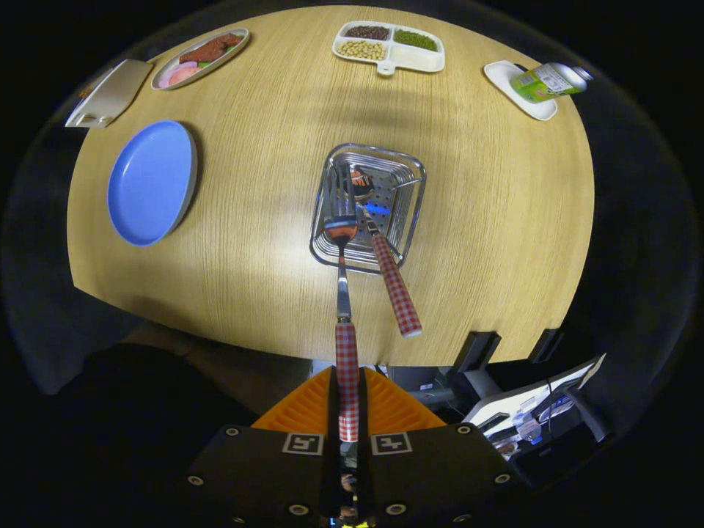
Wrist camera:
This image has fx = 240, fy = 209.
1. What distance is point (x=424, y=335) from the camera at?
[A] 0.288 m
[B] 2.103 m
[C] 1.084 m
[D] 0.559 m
A
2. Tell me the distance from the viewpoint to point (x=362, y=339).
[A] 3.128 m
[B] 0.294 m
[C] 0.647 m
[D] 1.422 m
B
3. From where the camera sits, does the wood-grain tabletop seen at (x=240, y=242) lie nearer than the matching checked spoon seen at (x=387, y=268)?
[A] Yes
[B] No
B
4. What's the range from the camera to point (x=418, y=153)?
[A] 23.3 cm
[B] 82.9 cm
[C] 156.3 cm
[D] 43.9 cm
A
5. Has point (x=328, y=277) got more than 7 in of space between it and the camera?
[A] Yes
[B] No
A
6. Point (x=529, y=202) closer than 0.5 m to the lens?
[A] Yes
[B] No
A
